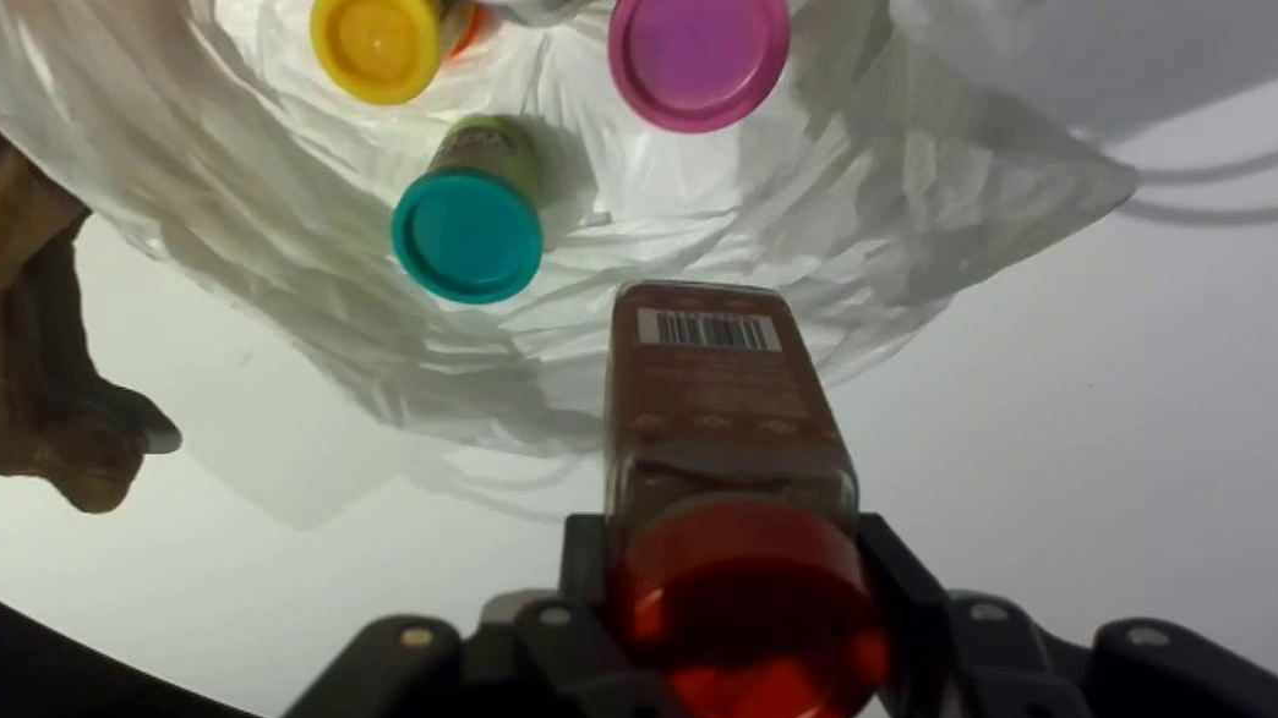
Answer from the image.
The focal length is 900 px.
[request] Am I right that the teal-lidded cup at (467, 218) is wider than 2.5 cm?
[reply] Yes
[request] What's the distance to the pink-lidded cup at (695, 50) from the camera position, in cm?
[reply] It's 25.4 cm away.
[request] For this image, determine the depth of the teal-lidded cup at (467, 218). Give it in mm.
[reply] That's 295 mm.
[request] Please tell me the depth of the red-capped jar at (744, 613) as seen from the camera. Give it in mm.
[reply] About 136 mm from the camera.
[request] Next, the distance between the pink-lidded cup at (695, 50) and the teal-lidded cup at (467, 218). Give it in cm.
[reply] Roughly 8.8 cm in a straight line.
